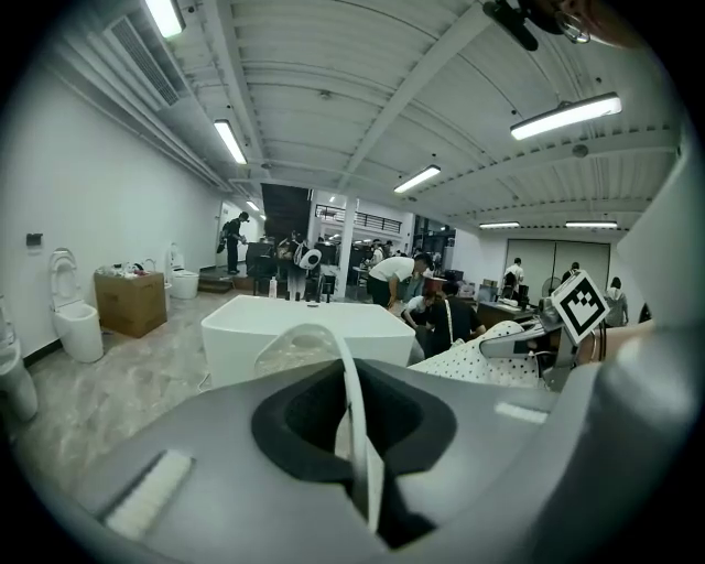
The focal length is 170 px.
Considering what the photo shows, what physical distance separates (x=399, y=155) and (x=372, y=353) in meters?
3.15

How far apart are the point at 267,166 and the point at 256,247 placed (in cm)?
196.7

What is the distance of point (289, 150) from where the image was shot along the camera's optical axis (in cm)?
259.1

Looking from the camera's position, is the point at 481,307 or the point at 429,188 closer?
the point at 481,307

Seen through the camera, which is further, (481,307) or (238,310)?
(481,307)

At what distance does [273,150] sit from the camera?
255.4 cm

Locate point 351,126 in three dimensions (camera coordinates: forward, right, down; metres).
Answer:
(1.892, 0.024, -2.227)

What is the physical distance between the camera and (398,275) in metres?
2.11

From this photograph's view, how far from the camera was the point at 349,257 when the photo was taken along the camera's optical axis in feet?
14.80

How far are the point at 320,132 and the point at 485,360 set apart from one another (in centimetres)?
315.9

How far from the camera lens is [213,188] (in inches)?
131.53

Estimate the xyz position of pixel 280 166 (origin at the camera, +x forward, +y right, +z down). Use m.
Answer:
(3.226, -1.605, -2.607)

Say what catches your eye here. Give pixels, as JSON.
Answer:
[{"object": "bathtub", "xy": [251, 322]}, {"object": "mat", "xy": [354, 408]}]

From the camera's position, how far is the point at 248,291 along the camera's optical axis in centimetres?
371.1

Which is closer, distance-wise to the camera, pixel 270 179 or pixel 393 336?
pixel 393 336

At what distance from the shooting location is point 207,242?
3.65 m

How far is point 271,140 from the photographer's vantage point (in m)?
2.23

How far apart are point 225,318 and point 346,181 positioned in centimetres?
365.9
